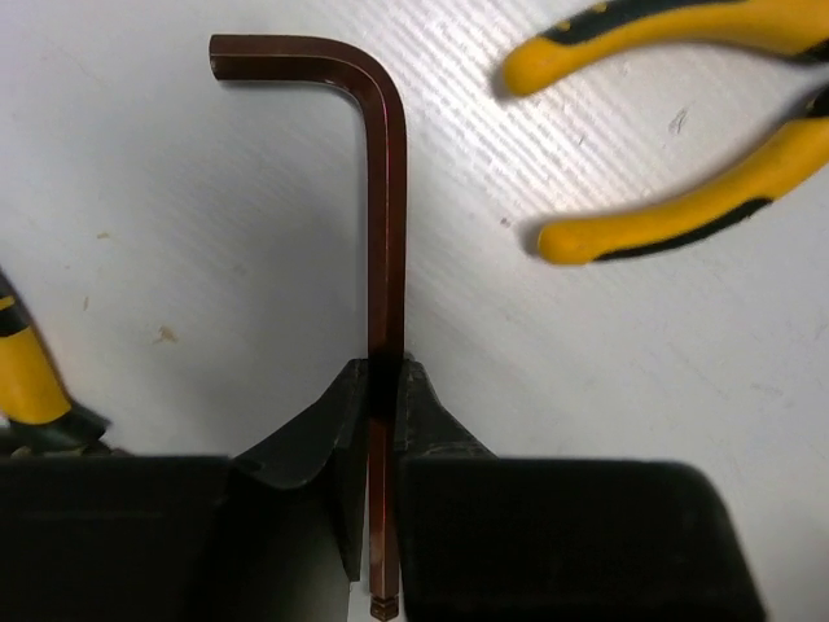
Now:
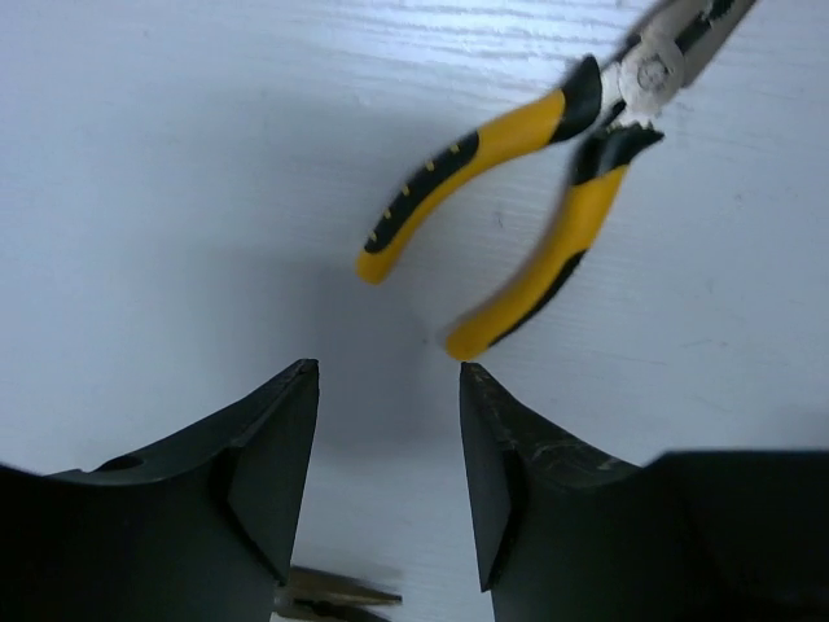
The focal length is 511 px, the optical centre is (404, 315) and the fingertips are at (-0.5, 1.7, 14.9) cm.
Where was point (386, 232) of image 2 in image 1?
[590, 27]
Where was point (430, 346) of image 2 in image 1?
[511, 232]
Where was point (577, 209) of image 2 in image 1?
[798, 143]
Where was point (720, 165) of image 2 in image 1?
out of view
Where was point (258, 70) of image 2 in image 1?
out of view
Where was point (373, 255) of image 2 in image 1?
[552, 48]
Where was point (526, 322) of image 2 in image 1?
[655, 252]
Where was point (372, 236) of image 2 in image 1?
[562, 25]
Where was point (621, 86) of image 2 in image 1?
out of view
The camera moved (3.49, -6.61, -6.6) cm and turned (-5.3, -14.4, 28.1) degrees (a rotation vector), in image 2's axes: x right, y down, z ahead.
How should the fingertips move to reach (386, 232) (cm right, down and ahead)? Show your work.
In image 1: (590, 27)
Lens distortion: small
With the camera's turn undone = (590, 27) rotated by (5.3, 14.4, -28.1) degrees = (558, -168)
Disparity in y = -168 - 232 = -400 px
Pixels from centre = -168 - 315 = -483 px
Depth = (focal length × move down - pixels from centre × move ahead) / disparity = (511 × (-6.61) - (-483) × (-6.6)) / (-400) = (-3377.71 - 3187.8) / (-400) = -6565.51 / (-400) = 16.4 cm
Right of the camera = (x - centre x) × depth / focal length = (386 - 404) × 16.4 / 511 = -0.6 cm
Down from the camera = (y - centre y) × depth / focal length = (232 - 315) × 16.4 / 511 = -2.7 cm
Offset = (right, down, depth) - fingertips = (-0.6, -2.7, 16.4) - (-0.5, 1.7, 14.9) = (-0.1, -4.4, 1.5) cm
Between the fingers? no
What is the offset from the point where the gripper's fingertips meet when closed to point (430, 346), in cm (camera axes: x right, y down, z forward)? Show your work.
In image 1: (511, 232)
Lens distortion: small
With the camera's turn undone = (511, 232) rotated by (5.3, 14.4, -28.1) degrees = (583, 98)
Disparity in y = 98 - 346 = -248 px
Pixels from centre = 98 - 315 = -217 px
Depth = (focal length × move down - pixels from centre × move ahead) / disparity = (511 × (-6.61) - (-217) × (-6.6)) / (-248) = (-3377.71 - 1432.2) / (-248) = -4809.91 / (-248) = 19.4 cm
Right of the camera = (x - centre x) × depth / focal length = (430 - 404) × 19.4 / 511 = 1.0 cm
Down from the camera = (y - centre y) × depth / focal length = (346 - 315) × 19.4 / 511 = 1.2 cm
Offset = (right, down, depth) - fingertips = (1.0, 1.2, 19.4) - (-0.5, 1.7, 14.9) = (1.5, -0.5, 4.5) cm
Between the fingers? no
